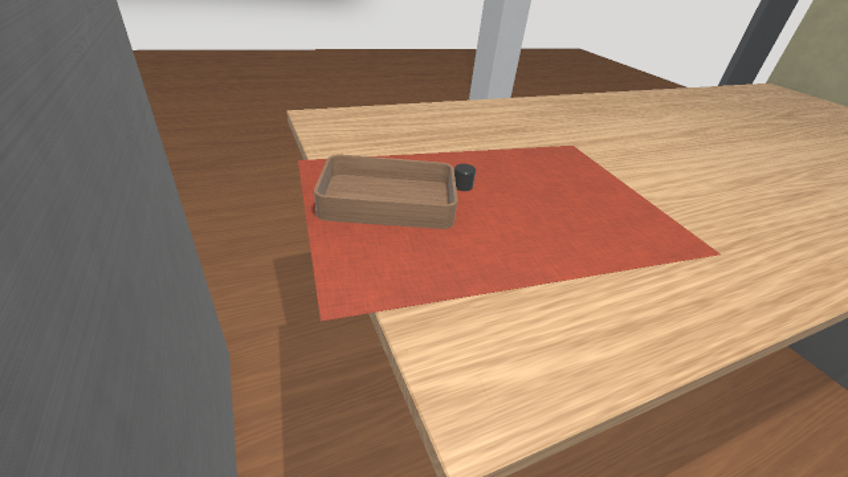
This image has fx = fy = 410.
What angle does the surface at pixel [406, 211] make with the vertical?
0 degrees
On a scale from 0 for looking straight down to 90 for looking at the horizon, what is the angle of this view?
53 degrees
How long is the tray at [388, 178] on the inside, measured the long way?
0.204 metres
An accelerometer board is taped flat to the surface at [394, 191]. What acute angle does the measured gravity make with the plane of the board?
90 degrees
